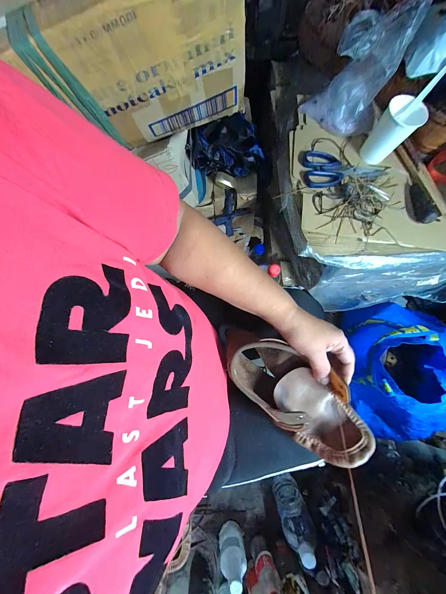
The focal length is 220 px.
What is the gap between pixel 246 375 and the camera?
35.1 centimetres

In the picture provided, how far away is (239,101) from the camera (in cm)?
40.5

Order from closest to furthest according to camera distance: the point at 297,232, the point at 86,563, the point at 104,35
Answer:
the point at 86,563 < the point at 104,35 < the point at 297,232

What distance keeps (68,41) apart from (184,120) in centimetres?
18.5

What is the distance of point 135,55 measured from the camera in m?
0.289

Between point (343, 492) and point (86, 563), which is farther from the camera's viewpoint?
point (343, 492)

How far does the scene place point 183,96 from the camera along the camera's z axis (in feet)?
1.186

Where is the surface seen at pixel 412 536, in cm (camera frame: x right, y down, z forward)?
(35.3, 45.3, 40.9)

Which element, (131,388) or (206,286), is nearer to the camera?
(131,388)

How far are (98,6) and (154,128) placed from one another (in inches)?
6.34

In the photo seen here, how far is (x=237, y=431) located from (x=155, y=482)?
0.755ft

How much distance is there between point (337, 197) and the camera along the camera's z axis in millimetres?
458

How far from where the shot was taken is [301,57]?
603 mm

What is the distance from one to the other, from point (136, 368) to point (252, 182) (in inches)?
21.59

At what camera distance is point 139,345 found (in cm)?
15.4

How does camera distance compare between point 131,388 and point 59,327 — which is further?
point 131,388

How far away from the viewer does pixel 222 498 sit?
0.664 metres

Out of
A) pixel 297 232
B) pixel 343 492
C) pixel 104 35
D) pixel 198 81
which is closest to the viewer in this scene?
pixel 104 35

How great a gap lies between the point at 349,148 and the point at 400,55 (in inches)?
5.31

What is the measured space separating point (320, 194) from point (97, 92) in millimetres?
403

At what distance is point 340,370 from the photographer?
31.7cm

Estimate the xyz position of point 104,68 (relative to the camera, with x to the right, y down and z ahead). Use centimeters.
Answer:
(-15.5, -29.4, 29.2)

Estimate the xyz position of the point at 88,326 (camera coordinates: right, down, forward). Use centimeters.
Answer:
(-8.4, 1.9, 13.1)
